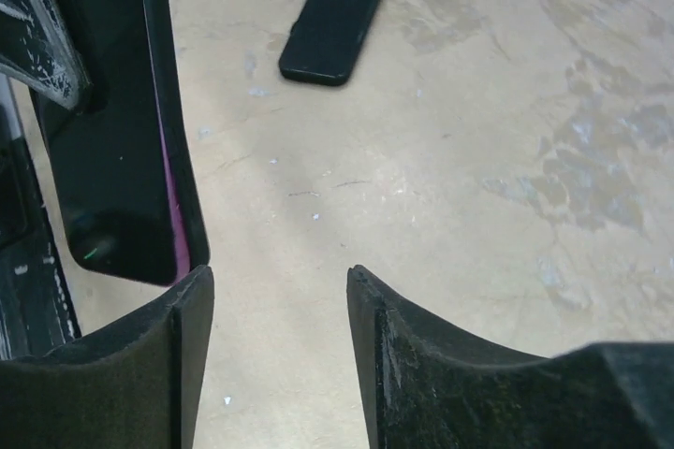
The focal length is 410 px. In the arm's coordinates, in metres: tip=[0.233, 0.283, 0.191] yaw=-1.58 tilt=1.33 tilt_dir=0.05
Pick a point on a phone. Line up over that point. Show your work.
Phone: at (319, 55)
Spot straight below the gripper: (333, 347)
Gap right in the picture ≈ 0.003 m
Gap up in the picture ≈ 0.279 m
Picture right, in the arm's axes = (cos(yaw), sin(yaw)) = (cos(-1.58), sin(-1.58)) = (-0.009, -1.000)
Picture up, in the arm's axes = (-sin(yaw), cos(yaw)) = (1.000, -0.009)
Move = gap right · picture right + gap up · picture up = 0.003 · (-0.009, -1.000) + 0.279 · (1.000, -0.009) = (0.279, -0.006) m
New position = tip + move = (0.233, 0.283) + (0.279, -0.006) = (0.512, 0.277) m
Distance to move = √(0.279² + (-0.006)²) = 0.279 m
Lined up already (within 0.02 m)? 0.279 ≥ 0.02, so no
